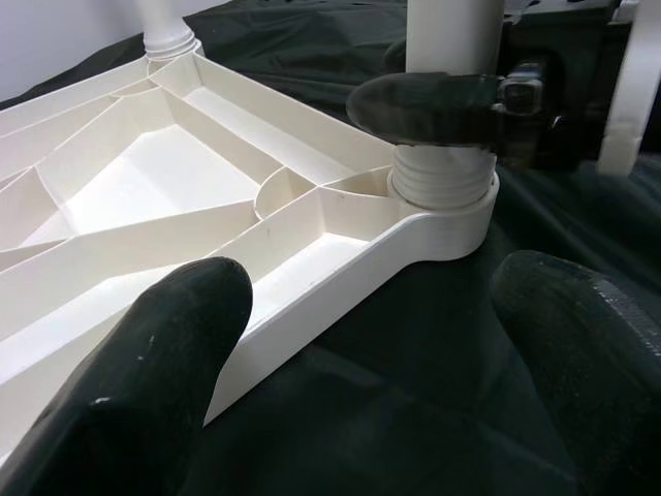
Relative to the camera, point column 104, row 121 is deeper than point column 216, row 267 by 19.3 centimeters.
Relative to the camera, point column 304, row 383 sits at a depth of 16.3 centimeters.
The segment joining point column 104, row 121 and point column 368, row 191 has a length of 19.3 centimeters.
Point column 216, row 267 and point column 52, row 97 sit about 27.3 centimeters from each other.
